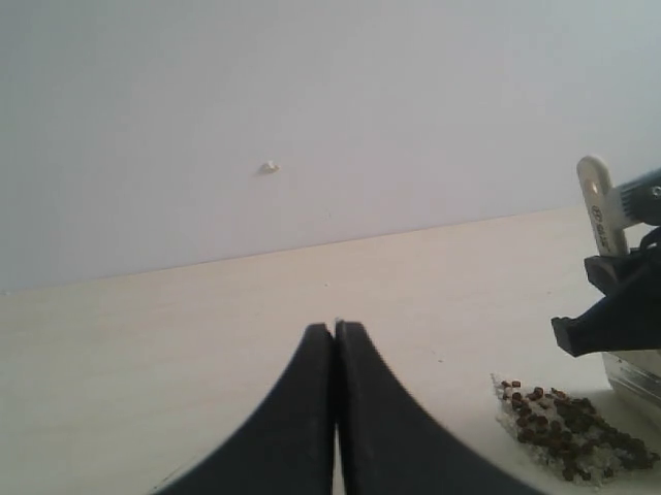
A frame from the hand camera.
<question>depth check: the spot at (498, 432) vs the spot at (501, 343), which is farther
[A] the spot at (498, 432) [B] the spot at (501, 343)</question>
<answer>B</answer>
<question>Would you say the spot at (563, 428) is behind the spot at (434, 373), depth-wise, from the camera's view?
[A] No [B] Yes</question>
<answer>A</answer>
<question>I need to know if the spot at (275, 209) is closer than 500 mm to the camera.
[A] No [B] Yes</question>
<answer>A</answer>
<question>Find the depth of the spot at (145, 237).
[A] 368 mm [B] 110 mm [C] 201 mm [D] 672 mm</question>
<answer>D</answer>
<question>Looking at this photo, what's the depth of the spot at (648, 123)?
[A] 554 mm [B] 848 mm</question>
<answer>B</answer>
